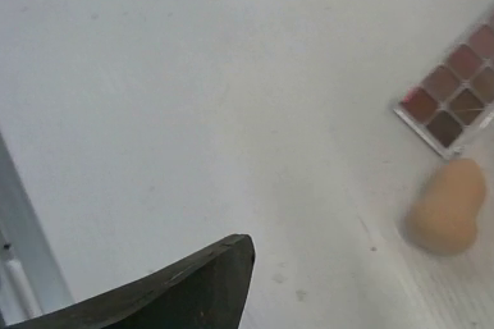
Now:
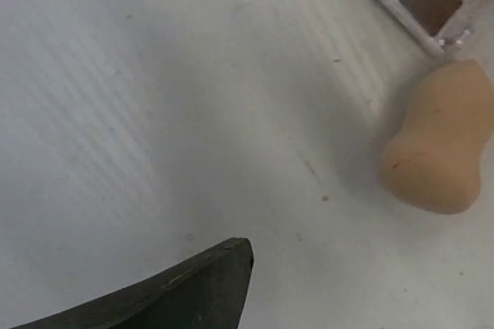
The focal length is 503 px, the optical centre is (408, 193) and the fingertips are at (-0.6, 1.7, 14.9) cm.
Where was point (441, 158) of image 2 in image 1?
[446, 206]
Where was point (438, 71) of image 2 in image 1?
[448, 165]
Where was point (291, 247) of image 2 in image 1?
[345, 283]
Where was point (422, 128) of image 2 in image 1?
[436, 191]
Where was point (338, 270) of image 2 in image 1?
[377, 305]
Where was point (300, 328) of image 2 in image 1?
out of view
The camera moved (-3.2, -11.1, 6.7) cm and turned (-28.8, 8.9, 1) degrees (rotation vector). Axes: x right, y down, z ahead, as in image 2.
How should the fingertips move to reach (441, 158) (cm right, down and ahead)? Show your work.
Same point in image 1: (446, 206)
Lens distortion: small
Without the rotation = (446, 206) rotated by (28.8, -8.9, -1) degrees = (364, -67)
Disparity in y = -67 - 158 = -225 px
Pixels from centre = -67 - 193 = -260 px
Depth = (focal length * move down - pixels from centre * move ahead) / disparity = (503 * (-11.1) - (-260) * 6.7) / (-225) = (-5583.3 - (-1742)) / (-225) = -3841.3 / (-225) = 17.1 cm
Right of the camera = (x - centre x) * depth / focal length = (441 - 408) * 17.1 / 503 = 1.1 cm
Down from the camera = (y - centre y) * depth / focal length = (158 - 193) * 17.1 / 503 = -1.2 cm
Offset = (right, down, depth) - fingertips = (1.1, -1.2, 17.1) - (-0.6, 1.7, 14.9) = (1.7, -2.9, 2.2) cm
Would the fingertips close on that exact spot? no
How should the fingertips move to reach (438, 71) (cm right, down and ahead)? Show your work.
Same point in image 1: (448, 165)
Lens distortion: small
Without the rotation = (448, 165) rotated by (28.8, -8.9, -1) degrees = (365, -122)
Disparity in y = -122 - 71 = -193 px
Pixels from centre = -122 - 193 = -315 px
Depth = (focal length * move down - pixels from centre * move ahead) / disparity = (503 * (-11.1) - (-315) * 6.7) / (-193) = (-5583.3 - (-2110.5)) / (-193) = -3472.8 / (-193) = 18.0 cm
Right of the camera = (x - centre x) * depth / focal length = (438 - 408) * 18.0 / 503 = 1.1 cm
Down from the camera = (y - centre y) * depth / focal length = (71 - 193) * 18.0 / 503 = -4.4 cm
Offset = (right, down, depth) - fingertips = (1.1, -4.4, 18.0) - (-0.6, 1.7, 14.9) = (1.7, -6.1, 3.1) cm
Would the fingertips close on that exact spot? no
